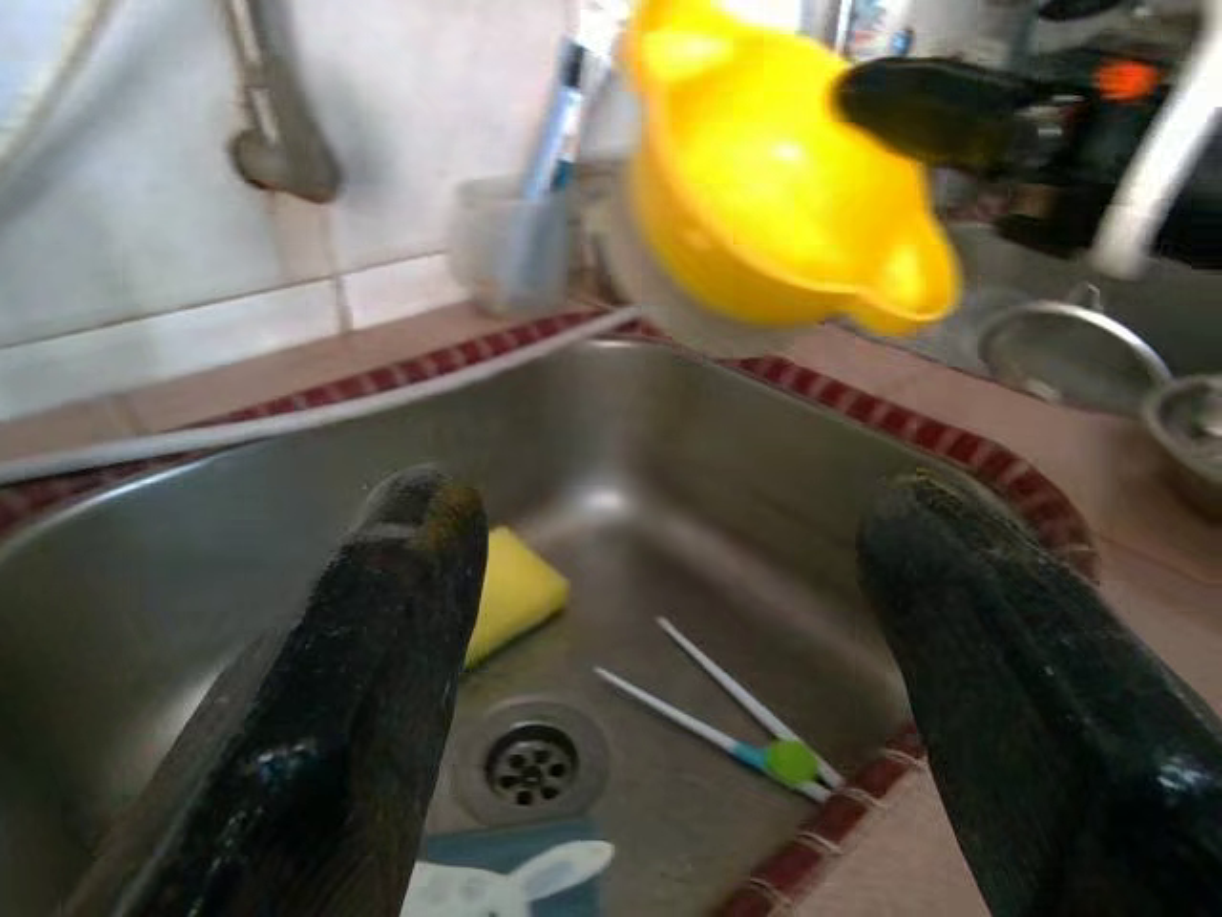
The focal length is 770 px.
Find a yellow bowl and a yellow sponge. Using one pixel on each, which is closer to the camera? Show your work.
Yellow bowl: pixel (783, 218), depth ~ 28.5 cm
Yellow sponge: pixel (524, 591), depth ~ 48.7 cm
Comparison: 28.5 < 48.7
Answer: yellow bowl
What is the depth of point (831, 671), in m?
0.451
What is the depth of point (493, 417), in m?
0.483
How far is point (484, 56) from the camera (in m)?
0.483
